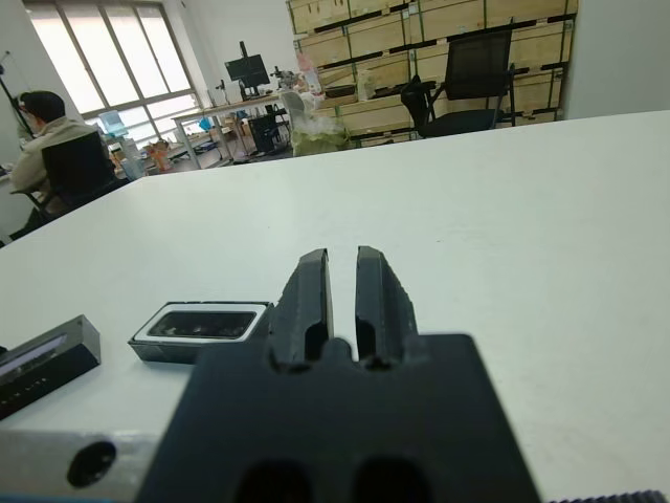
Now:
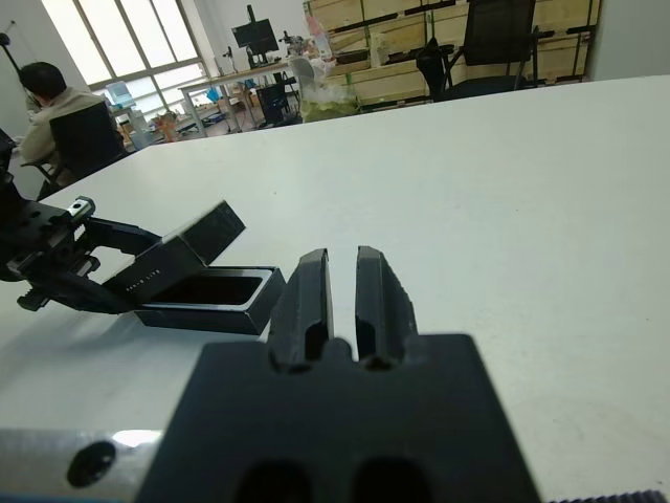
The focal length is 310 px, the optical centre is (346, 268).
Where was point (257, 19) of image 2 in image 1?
[249, 54]
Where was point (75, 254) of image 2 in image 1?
moved
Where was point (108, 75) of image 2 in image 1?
[101, 105]
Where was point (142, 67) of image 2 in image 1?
[136, 97]
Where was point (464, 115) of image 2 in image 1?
[444, 153]
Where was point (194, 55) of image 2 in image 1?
[187, 86]
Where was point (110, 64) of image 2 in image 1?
[103, 94]
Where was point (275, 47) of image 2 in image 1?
[267, 81]
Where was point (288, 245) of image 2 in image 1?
[281, 278]
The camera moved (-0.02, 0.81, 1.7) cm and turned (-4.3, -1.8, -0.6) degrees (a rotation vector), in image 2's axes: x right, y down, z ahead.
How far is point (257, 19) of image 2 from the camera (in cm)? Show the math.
Match in image 1: (249, 54)
Lens distortion: small
With the camera's turn undone = (249, 54) rotated by (4.3, 1.8, 0.6) degrees = (257, 19)
Parallax in x = 257 - 257 = 0 px, too small to triangulate
Depth by eye ≈ 353.0 cm
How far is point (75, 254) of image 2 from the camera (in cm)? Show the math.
Match in image 1: it moved, so can't triangulate
Depth by eye ≈ 23.5 cm
